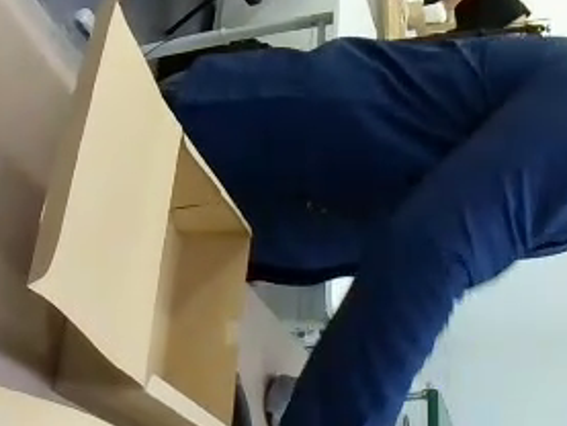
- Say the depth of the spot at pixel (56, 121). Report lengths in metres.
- Close to 0.623 metres.
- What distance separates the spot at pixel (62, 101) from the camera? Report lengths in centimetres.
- It's roughly 63.5 centimetres from the lens.
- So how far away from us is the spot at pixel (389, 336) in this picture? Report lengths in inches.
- Roughly 28.1 inches.
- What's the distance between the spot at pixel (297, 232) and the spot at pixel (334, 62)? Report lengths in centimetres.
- Roughly 21.9 centimetres in a straight line.
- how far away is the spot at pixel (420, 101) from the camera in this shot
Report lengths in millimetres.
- The depth is 834 millimetres.
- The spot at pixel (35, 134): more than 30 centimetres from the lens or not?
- yes
